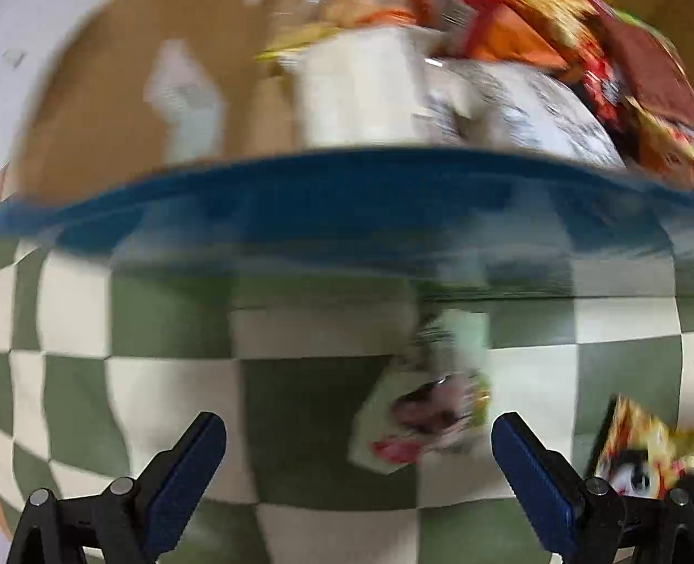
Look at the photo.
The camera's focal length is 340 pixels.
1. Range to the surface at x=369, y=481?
4.5 inches
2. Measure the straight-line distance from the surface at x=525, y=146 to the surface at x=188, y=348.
6.1 inches
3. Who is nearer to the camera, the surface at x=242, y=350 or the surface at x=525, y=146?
the surface at x=525, y=146
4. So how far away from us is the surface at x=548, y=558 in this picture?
3.8 inches
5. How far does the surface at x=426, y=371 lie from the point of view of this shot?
4.7 inches
